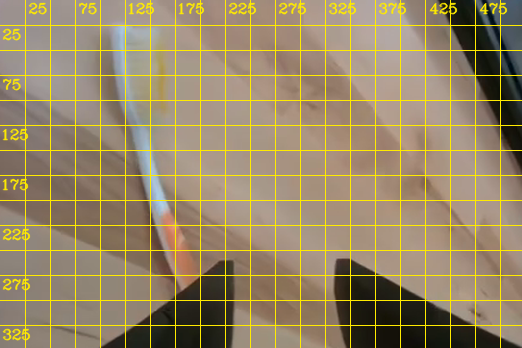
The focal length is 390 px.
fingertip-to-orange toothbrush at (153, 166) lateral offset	4.9 centimetres to the left
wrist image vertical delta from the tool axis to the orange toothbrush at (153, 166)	1.9 centimetres up
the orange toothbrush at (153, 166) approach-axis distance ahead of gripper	4.7 centimetres
